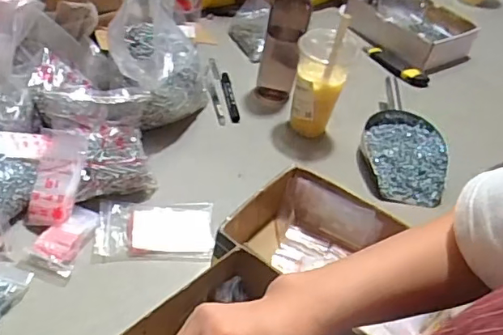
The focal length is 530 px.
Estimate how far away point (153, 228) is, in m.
0.687
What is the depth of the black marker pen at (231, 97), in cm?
95.0
